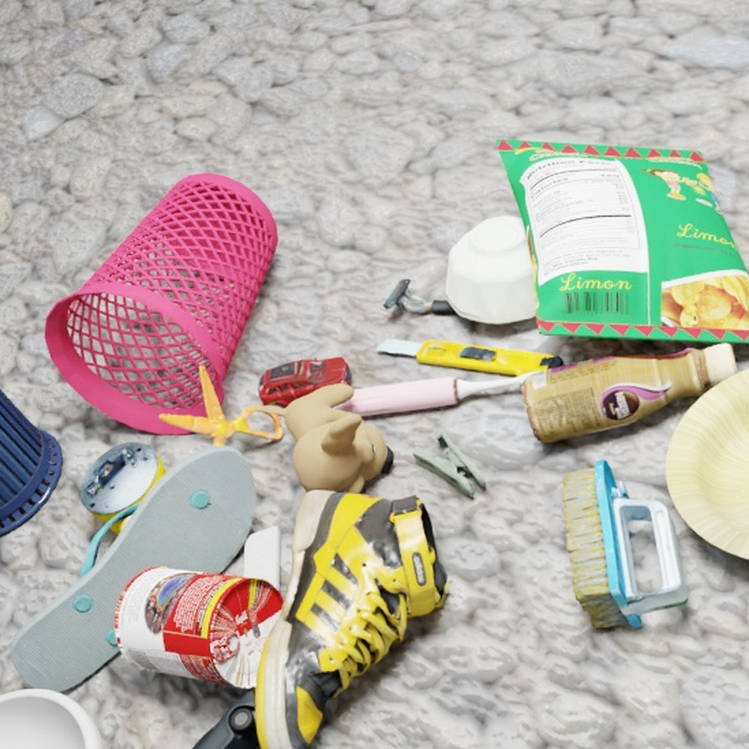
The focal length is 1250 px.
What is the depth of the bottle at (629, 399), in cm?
101.3
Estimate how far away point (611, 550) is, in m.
0.907
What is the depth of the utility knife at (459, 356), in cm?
113.9
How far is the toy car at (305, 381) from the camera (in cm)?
118.9
